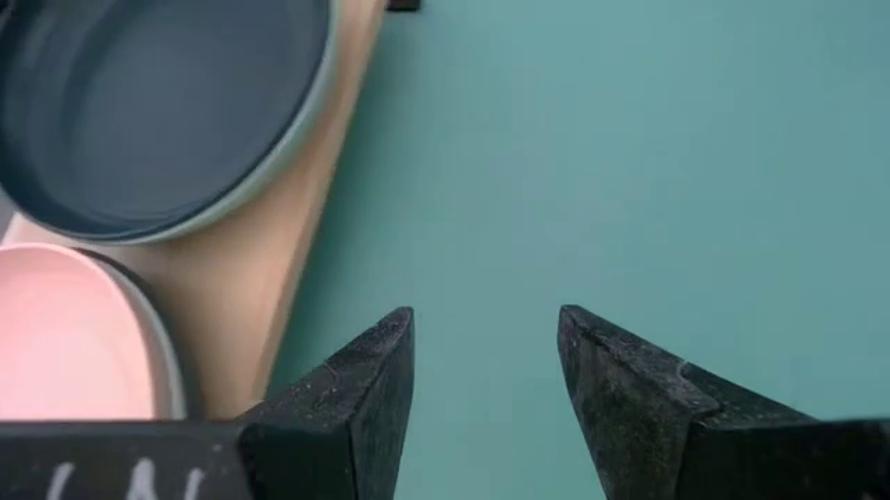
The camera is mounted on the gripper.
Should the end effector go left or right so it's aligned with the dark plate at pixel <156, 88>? Left, I think.
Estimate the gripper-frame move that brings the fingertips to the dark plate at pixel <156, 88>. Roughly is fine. The gripper should go 7 in left, 2 in up and 6 in forward.
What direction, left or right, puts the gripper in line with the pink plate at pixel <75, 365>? Looks like left.
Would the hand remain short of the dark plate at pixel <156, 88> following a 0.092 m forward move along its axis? yes
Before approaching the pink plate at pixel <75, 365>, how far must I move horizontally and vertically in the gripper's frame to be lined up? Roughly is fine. The in-plane displacement from the gripper axis to the pink plate at pixel <75, 365> amounts to 8 in left and 3 in down.
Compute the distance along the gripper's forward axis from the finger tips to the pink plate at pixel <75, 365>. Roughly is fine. Estimated 4 in.
